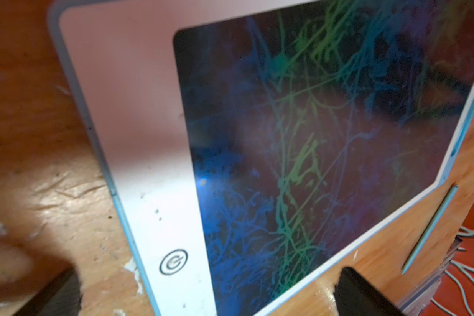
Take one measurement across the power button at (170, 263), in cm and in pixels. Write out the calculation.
Physical size ≈ 1.3 cm
Opposite edges: (160, 271), (186, 252)
Apparent size = √((186 - 160)² + (271 - 252)²) = 32 px
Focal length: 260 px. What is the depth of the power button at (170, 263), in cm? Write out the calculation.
Depth = focal length · physical size / apparent size = 260 · 1.3 / 32 = 10.6 cm
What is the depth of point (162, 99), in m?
0.083
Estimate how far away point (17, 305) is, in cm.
8.9
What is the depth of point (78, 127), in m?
0.076
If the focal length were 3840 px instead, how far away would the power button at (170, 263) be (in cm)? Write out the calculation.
Depth = focal length · physical size / apparent size = 3840 · 1.3 / 32 = 156.0 cm
